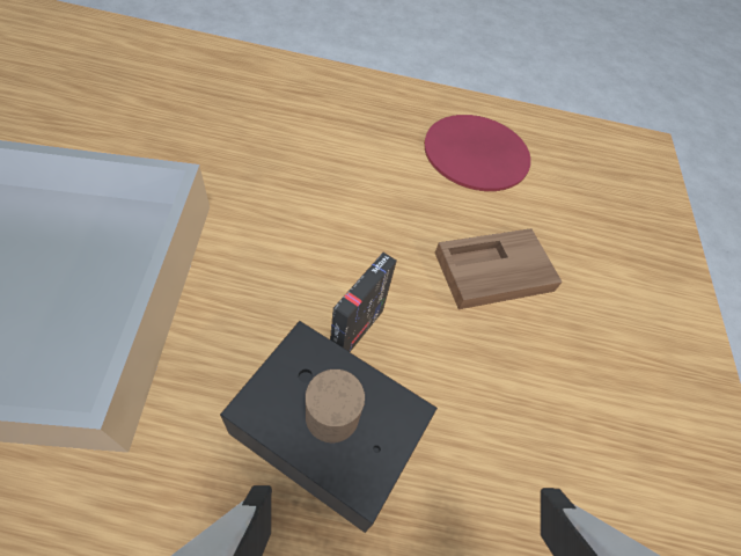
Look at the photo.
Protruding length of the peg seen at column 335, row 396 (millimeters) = 28
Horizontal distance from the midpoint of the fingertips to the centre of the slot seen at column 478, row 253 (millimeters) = 211
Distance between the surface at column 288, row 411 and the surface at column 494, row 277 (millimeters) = 180
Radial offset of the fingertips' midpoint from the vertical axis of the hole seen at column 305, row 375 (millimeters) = 88
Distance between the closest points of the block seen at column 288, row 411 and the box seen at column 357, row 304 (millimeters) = 5
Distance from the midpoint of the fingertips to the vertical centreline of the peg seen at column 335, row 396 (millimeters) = 62
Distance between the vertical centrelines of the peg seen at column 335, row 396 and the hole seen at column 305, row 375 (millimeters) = 27
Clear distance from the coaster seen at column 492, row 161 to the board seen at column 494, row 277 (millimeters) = 55
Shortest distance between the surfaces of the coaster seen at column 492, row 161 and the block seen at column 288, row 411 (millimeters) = 205
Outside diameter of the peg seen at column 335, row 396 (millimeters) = 29
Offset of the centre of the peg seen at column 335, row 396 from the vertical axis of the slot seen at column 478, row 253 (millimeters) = 171
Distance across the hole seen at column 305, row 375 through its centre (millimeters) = 8
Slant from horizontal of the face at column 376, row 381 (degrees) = 0
